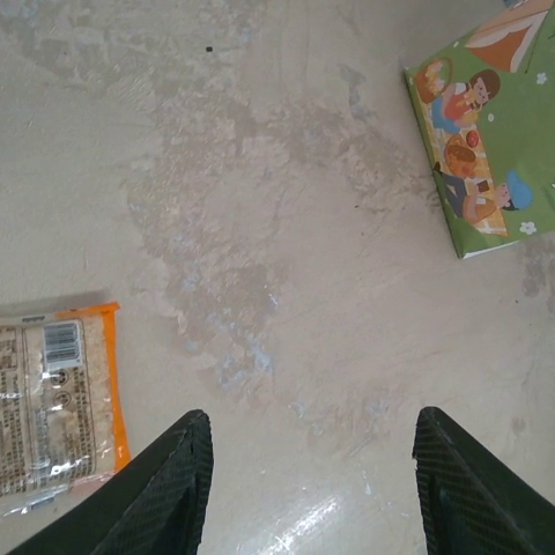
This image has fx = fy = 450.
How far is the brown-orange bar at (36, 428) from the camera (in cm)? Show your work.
True size ≈ 9.2 cm
Edge pixels: (27, 316), (43, 502)
Size in the image = √((43 - 27)² + (502 - 316)²) = 187 px
Distance = focal length · true size / size in the image = 450 · 9.2 / 187 = 22.1 cm
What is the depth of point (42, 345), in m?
0.226
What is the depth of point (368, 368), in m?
0.364
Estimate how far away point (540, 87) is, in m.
0.352
